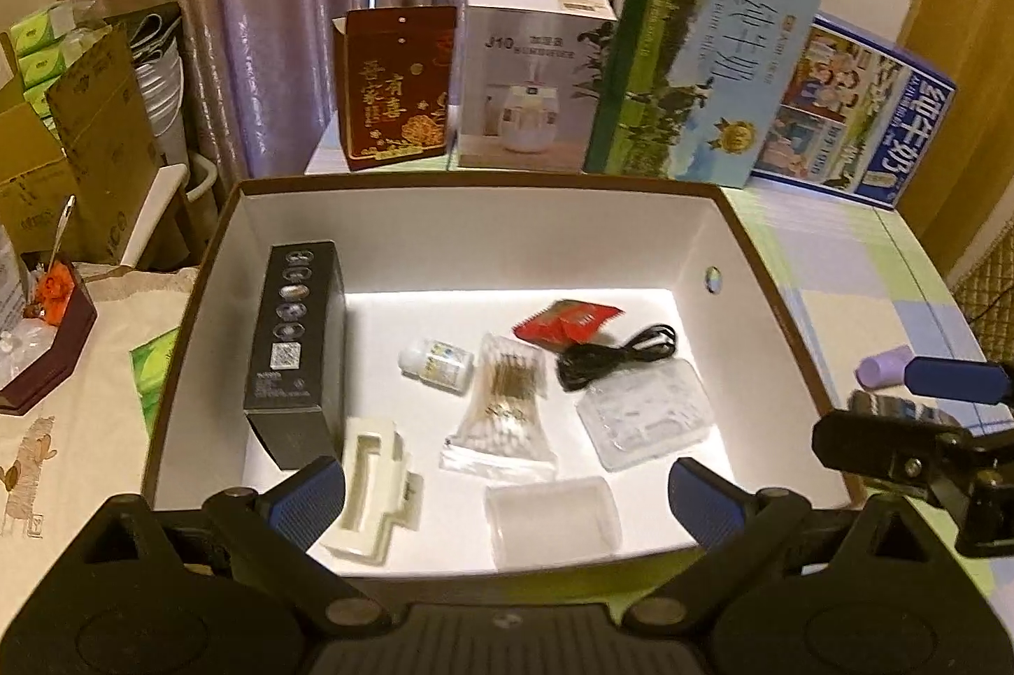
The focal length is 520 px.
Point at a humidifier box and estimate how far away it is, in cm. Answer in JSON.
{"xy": [531, 73], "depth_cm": 43.8}
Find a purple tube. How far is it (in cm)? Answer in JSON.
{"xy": [884, 367], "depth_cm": 37.8}
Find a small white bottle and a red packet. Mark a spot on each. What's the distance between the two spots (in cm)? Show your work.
Small white bottle: at (432, 364), depth ≈ 34.4 cm
Red packet: at (566, 319), depth ≈ 35.4 cm
Gap across the image ≈ 9.5 cm
Depth gap = 35.4 − 34.4 = 1.0 cm
Straight-line distance = √(gap across the image² + depth gap²) = √(9.5² + 1.0²) = 9.6 cm
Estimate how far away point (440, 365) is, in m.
0.343
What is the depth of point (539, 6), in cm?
39.1
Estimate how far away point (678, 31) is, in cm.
40.2
